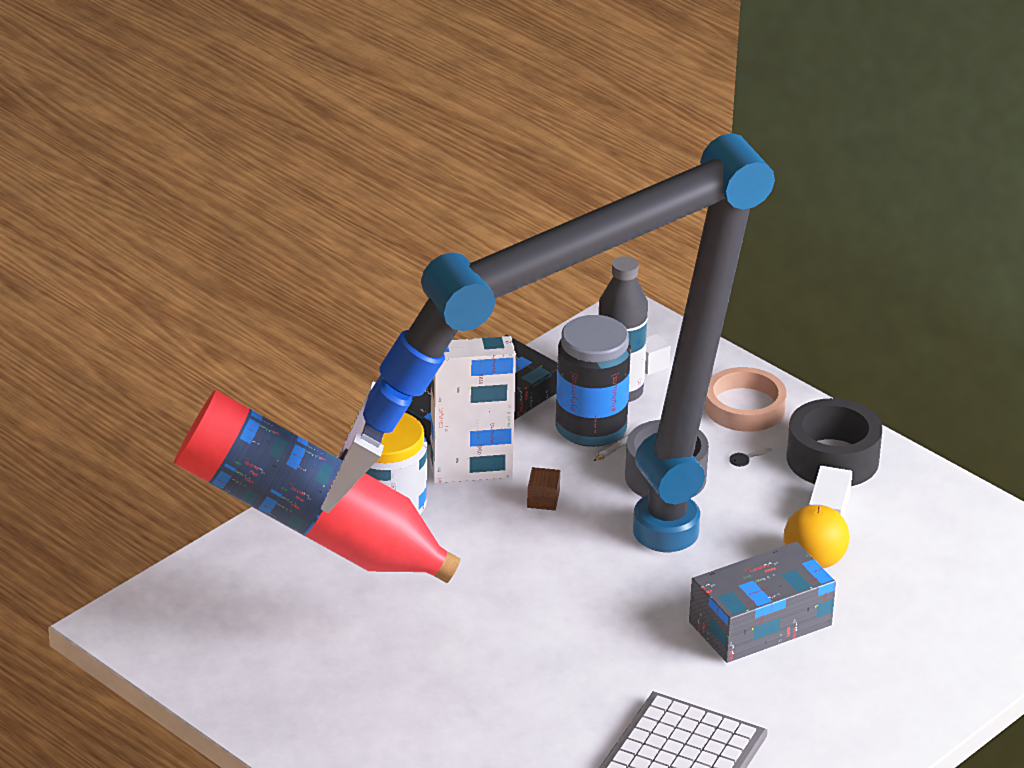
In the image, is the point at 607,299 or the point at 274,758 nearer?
the point at 274,758

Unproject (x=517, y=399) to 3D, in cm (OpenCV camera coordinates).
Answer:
(0.6, 1.8, 399.8)

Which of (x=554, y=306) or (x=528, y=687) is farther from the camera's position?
(x=554, y=306)

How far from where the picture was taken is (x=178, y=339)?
541.1 cm

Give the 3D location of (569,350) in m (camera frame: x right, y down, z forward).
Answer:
(0.065, -0.038, 3.908)

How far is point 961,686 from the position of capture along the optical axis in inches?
143.68

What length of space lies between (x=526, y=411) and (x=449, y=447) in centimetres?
16.7

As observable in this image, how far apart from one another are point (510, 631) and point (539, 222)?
6.767 feet

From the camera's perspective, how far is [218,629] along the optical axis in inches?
145.66

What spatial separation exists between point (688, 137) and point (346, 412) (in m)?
0.976

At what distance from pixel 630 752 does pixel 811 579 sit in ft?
0.996

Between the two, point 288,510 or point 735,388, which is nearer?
point 288,510

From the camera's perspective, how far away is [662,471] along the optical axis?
375.8cm

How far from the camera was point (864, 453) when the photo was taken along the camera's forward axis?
3.904 meters

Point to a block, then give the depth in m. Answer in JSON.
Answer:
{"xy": [656, 354], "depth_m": 4.080}

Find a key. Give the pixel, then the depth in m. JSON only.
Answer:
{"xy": [744, 458], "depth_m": 3.958}

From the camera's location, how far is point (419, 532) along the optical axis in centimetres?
360.4

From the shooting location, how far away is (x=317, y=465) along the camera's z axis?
3.577 meters

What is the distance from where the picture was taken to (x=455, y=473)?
12.823 ft
